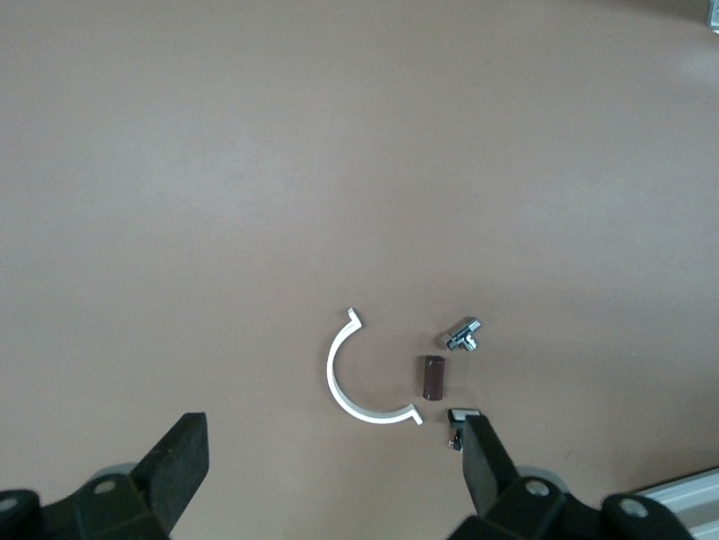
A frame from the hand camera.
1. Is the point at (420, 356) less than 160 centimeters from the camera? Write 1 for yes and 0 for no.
1
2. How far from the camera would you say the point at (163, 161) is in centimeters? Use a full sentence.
The point at (163, 161) appears at a camera distance of 62.6 centimeters.
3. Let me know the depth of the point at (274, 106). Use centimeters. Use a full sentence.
The camera sees the point at (274, 106) at a depth of 62.0 centimeters.
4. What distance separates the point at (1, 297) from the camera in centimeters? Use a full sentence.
From where the picture was taken, the point at (1, 297) is about 64.5 centimeters away.
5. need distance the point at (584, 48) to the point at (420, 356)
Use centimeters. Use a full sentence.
As the crow flies, the point at (584, 48) to the point at (420, 356) is 50.2 centimeters.
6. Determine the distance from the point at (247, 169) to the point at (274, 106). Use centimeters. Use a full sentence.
The 3D distance between the point at (247, 169) and the point at (274, 106) comes to 9.7 centimeters.
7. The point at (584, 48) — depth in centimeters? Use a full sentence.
In camera coordinates, the point at (584, 48) has a depth of 61.5 centimeters.
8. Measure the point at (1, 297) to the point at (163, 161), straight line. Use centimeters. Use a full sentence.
A straight line from the point at (1, 297) to the point at (163, 161) would be 32.0 centimeters long.
